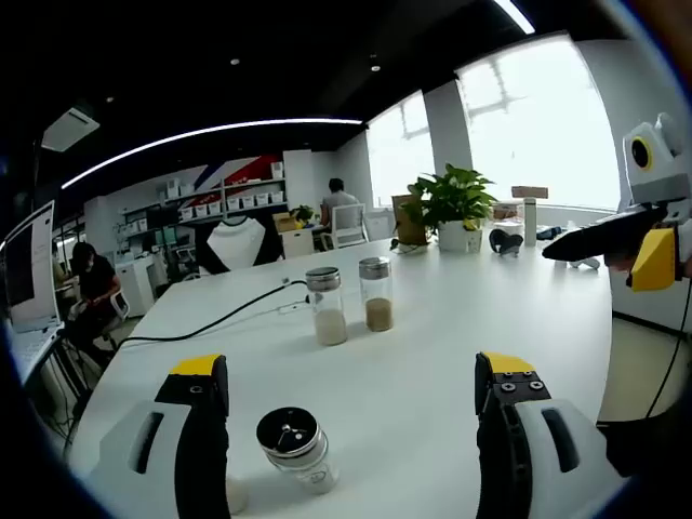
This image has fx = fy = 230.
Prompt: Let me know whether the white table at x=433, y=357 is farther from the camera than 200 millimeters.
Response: Yes.

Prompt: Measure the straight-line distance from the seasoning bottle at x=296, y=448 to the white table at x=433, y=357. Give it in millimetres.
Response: ~249 millimeters

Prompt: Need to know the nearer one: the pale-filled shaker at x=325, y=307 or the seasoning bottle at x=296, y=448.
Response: The seasoning bottle is nearer the lens.

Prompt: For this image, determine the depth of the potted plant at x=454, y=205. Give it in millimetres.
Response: Somewhere near 836 millimeters.

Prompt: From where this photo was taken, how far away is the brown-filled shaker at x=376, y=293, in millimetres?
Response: Looks like 375 millimeters.

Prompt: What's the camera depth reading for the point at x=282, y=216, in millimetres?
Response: Its depth is about 2924 millimeters.

